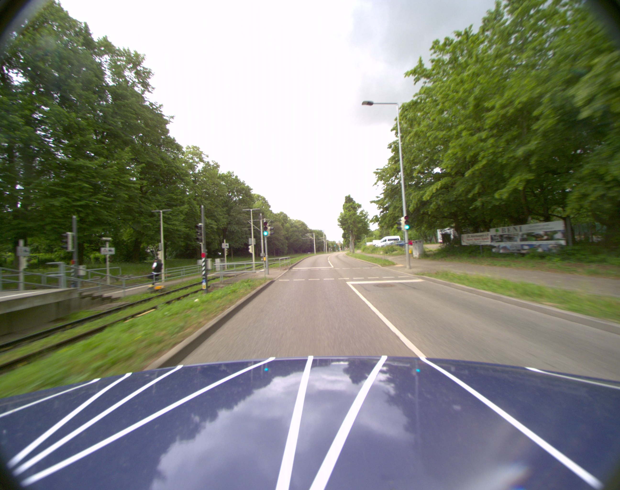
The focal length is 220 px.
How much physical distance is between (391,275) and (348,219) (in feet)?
83.4

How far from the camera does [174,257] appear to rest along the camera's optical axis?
39195 mm

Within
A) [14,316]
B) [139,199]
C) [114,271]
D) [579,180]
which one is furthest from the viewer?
[139,199]

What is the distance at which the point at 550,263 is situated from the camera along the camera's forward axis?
1013cm

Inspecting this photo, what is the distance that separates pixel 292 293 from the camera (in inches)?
318

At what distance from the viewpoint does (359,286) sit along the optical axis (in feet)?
30.4

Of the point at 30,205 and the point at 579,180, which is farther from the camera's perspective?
the point at 30,205

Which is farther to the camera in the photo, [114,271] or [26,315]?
[114,271]

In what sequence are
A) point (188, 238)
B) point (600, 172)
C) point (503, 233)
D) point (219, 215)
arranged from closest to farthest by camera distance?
point (600, 172) → point (503, 233) → point (188, 238) → point (219, 215)

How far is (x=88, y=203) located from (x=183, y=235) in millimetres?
11470

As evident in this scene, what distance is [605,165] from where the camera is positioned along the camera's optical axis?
6326 millimetres

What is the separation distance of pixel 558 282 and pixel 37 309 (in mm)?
16436

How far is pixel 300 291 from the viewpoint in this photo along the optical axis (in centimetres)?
833

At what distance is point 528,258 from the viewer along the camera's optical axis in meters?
11.1

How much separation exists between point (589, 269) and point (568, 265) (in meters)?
0.80

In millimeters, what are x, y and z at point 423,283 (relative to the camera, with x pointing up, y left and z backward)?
(-1558, -4825, -9387)

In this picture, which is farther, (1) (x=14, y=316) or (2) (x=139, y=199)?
(2) (x=139, y=199)

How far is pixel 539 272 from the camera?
896 cm

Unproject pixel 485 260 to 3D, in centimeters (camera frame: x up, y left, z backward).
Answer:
(-80, -1074, -1344)

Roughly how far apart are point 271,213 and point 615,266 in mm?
66657

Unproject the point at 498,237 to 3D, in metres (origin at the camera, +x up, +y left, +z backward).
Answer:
(0.59, -11.34, -13.17)

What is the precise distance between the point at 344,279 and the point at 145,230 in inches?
826

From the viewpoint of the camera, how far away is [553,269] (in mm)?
9114
